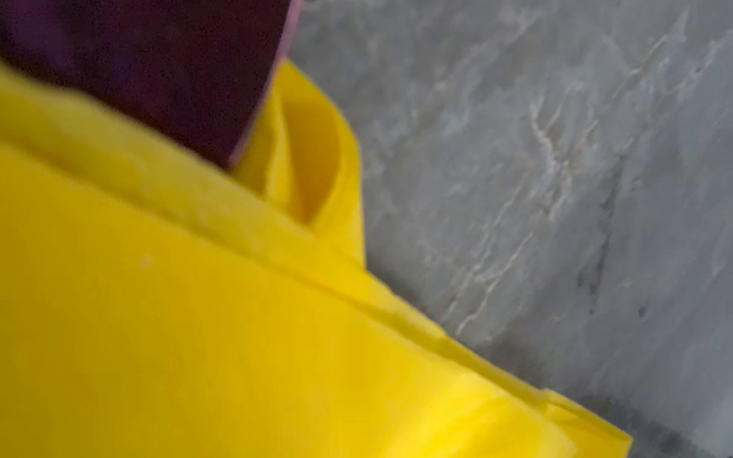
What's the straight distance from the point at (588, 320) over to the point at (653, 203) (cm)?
Straight line: 3.1 cm.

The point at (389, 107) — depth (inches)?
Close to 2.7 in.

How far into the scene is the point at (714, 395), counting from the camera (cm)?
Approximately 22.4 cm.

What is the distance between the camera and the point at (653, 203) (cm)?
Approximately 12.6 cm.

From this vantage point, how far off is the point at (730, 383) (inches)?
It's about 9.3 in away.

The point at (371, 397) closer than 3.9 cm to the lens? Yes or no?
no

